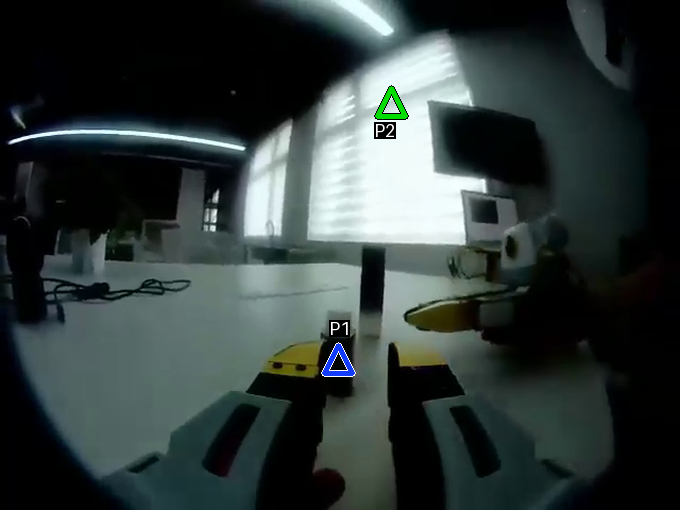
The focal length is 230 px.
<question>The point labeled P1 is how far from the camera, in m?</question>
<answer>0.149</answer>
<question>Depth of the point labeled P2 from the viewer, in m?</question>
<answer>1.608</answer>
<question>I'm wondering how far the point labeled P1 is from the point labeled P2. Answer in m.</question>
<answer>1.987</answer>
